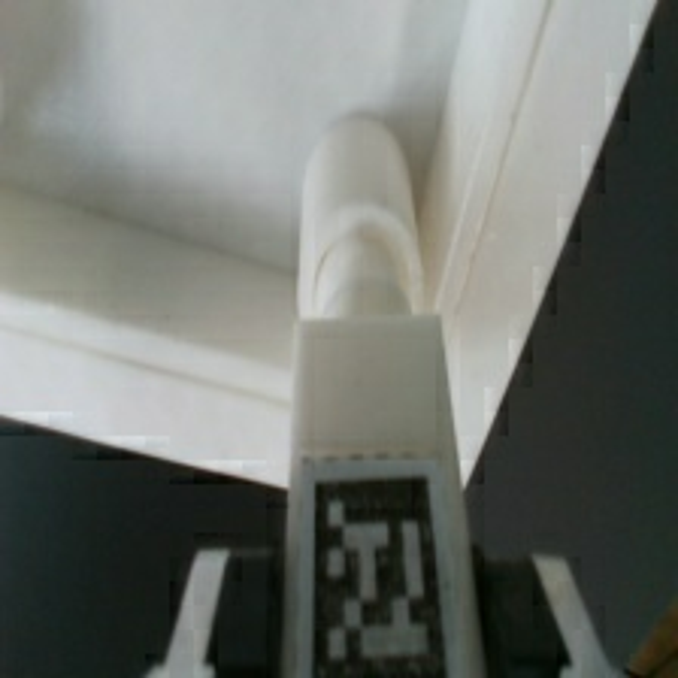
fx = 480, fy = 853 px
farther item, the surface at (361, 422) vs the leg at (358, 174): the leg at (358, 174)
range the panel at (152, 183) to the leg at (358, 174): 0.062 m
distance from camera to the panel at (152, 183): 0.139 m
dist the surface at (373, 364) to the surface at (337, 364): 0.006 m
